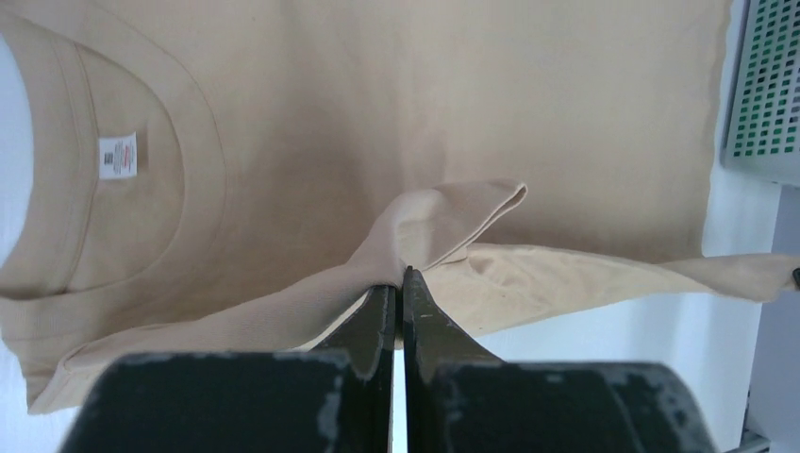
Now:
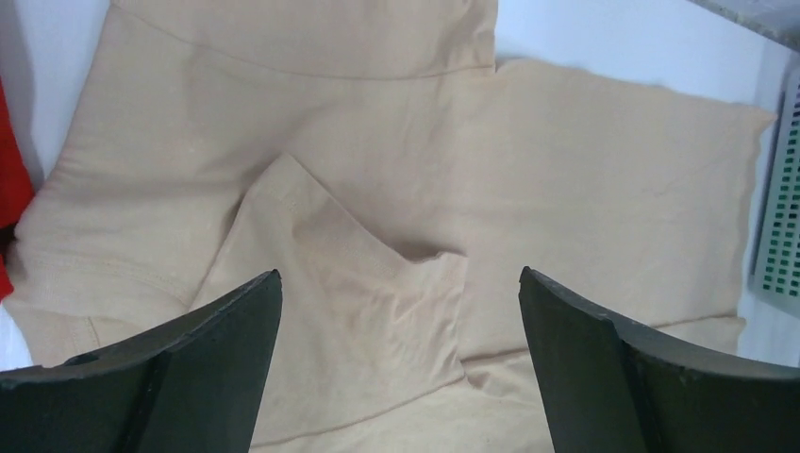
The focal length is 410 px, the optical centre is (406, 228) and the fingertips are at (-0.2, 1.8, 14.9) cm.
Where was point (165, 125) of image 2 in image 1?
out of view
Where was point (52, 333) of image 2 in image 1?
[39, 51]
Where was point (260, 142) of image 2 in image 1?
out of view
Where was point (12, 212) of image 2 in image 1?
out of view
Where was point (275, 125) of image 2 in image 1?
out of view
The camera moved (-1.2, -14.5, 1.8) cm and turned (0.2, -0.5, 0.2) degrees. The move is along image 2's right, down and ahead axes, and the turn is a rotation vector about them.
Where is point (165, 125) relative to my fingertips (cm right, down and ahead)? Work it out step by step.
Match in image 1: out of view, so can't triangulate
Depth by eye: about 21.9 cm
Right of the camera = (x - centre x) * depth / focal length = (165 - 406) * 21.9 / 410 = -12.9 cm
Down from the camera = (y - centre y) * depth / focal length = (125 - 228) * 21.9 / 410 = -5.5 cm
Offset = (right, down, depth) - fingertips = (-12.9, -5.5, 21.9) - (-0.2, 1.8, 14.9) = (-12.7, -7.3, 7.0) cm
Between the fingers? no
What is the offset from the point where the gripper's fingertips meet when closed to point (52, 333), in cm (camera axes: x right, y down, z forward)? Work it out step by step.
Match in image 1: (39, 51)
Lens distortion: small
Without the rotation = (39, 51) rotated by (-0.2, 0.5, -0.2) degrees = (45, 55)
Disparity in y = 55 - 333 = -278 px
Pixels from centre = 55 - 228 = -173 px
Depth = (focal length * move down - pixels from centre * move ahead) / disparity = (410 * (-14.5) - (-173) * 1.8) / (-278) = (-5945 - (-311.4)) / (-278) = -5633.6 / (-278) = 20.3 cm
Right of the camera: about -17.8 cm
Down from the camera: about 5.3 cm
Offset = (right, down, depth) - fingertips = (-17.8, 5.3, 20.3) - (-0.2, 1.8, 14.9) = (-17.6, 3.5, 5.4) cm
Between the fingers? no
